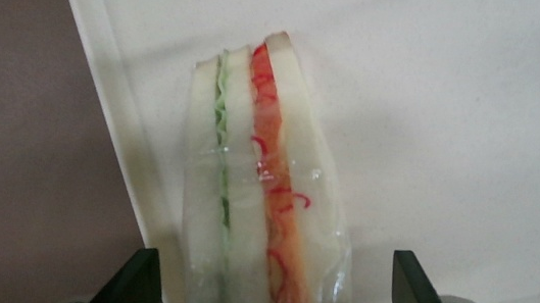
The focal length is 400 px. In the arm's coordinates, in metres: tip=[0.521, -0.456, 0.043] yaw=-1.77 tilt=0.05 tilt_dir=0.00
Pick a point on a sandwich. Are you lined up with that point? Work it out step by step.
Sandwich: at (264, 216)
Spot straight below the gripper: (279, 256)
Offset right in the picture ≈ -0.003 m
Offset up in the picture ≈ 0.024 m
Picture right, in the arm's axes = (cos(yaw), sin(yaw)) = (cos(-1.77), sin(-1.77)) = (-0.198, -0.980)
Picture up, in the arm's axes = (-sin(yaw), cos(yaw)) = (0.980, -0.198)
Move = offset right · picture right + offset up · picture up = -0.003 · (-0.198, -0.980) + 0.024 · (0.980, -0.198) = (0.024, -0.002) m
Goal = tip + move = (0.521, -0.456) + (0.024, -0.002) = (0.545, -0.458) m
Distance to move = √(0.024² + (-0.002)²) = 0.024 m
Lined up (within 0.02 m)? 0.024 ≥ 0.02, so no
